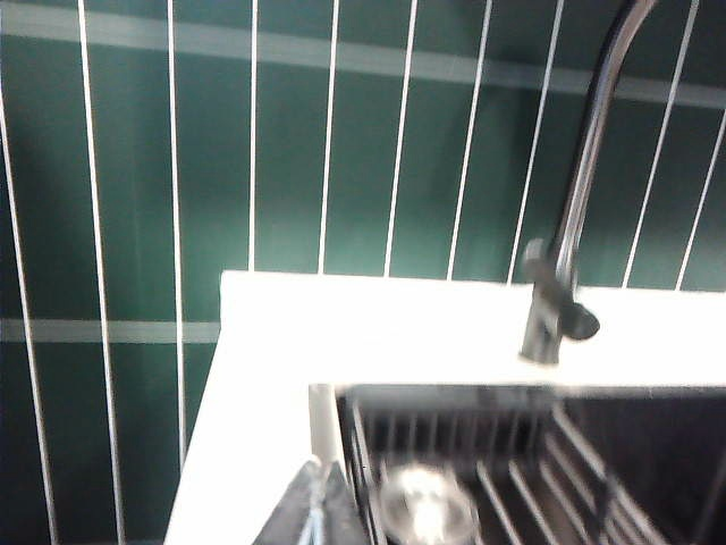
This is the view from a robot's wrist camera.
Query: does the faucet at [556, 318] fall within 30in of gripper tips
Return a boolean.
Result: True
